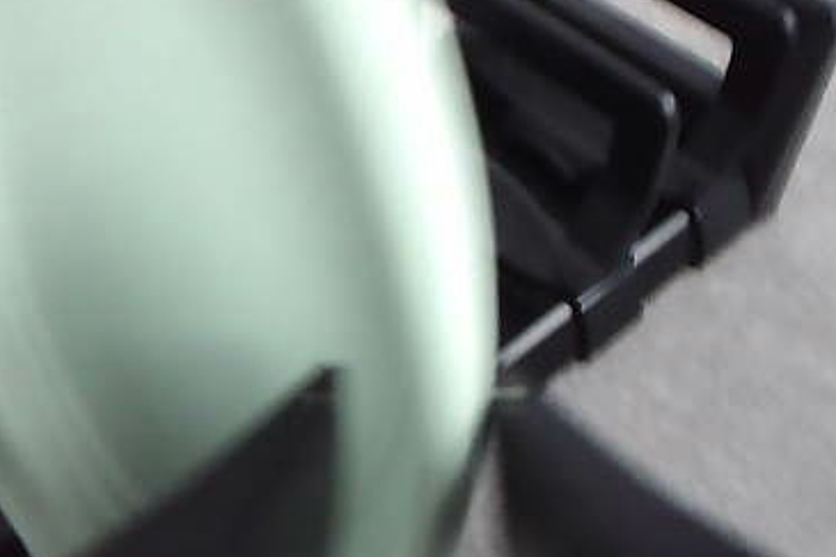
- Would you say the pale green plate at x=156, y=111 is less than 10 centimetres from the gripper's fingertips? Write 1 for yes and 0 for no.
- 1
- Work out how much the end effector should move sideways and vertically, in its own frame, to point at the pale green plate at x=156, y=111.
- 3.8 centimetres left and 2.8 centimetres up
